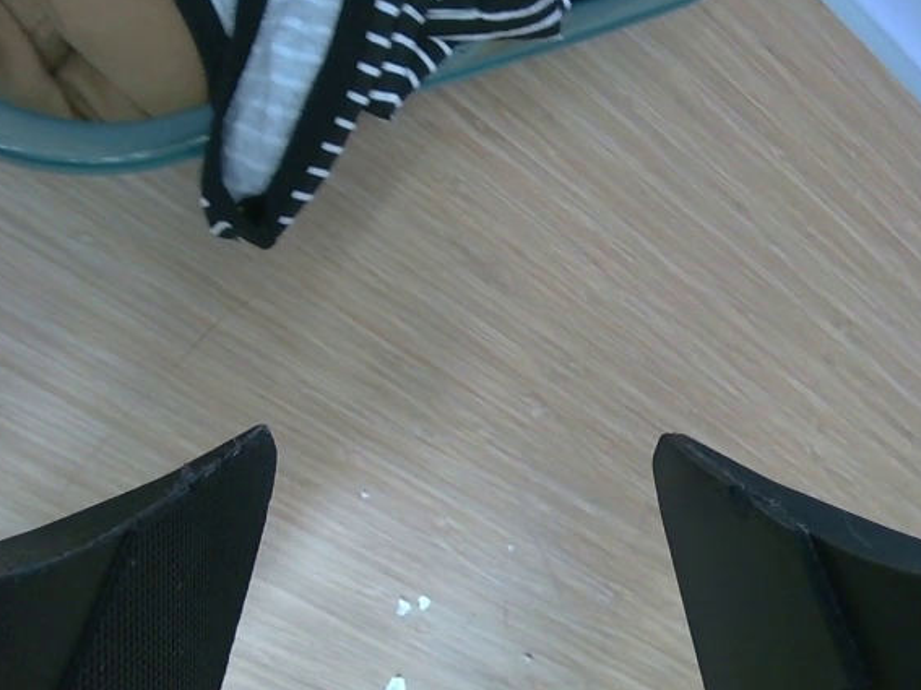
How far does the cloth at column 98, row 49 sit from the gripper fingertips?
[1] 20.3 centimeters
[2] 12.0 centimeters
[1]

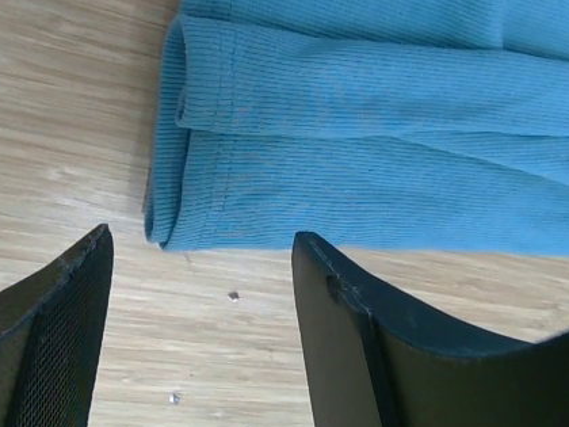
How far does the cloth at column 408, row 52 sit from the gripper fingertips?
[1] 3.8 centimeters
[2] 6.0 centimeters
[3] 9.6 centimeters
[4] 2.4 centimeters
[3]

